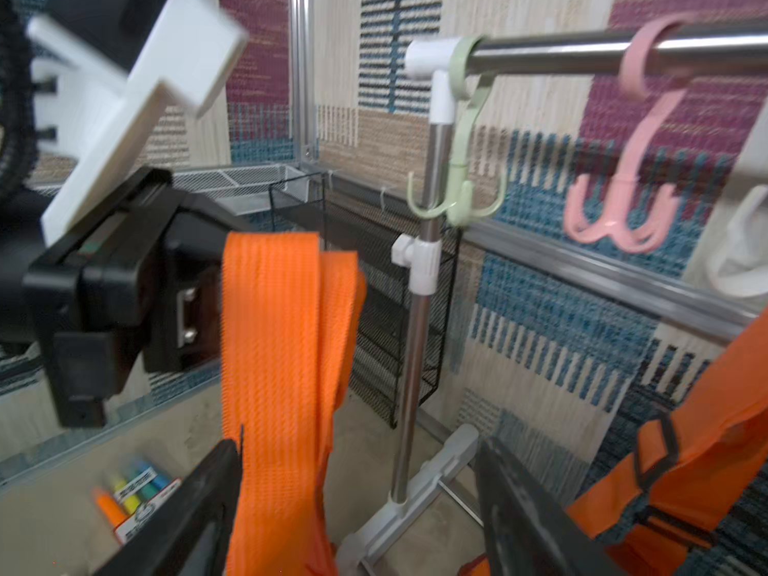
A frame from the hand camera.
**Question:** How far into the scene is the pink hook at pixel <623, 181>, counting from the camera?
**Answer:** Approx. 0.205 metres.

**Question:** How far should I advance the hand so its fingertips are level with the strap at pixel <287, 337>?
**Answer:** Approx. 0.044 metres.

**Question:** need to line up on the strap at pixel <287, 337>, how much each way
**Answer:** 0.028 metres to the left / 0.006 metres up.

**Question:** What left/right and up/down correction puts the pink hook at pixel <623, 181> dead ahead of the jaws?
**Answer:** 0.155 metres to the right / 0.037 metres up.

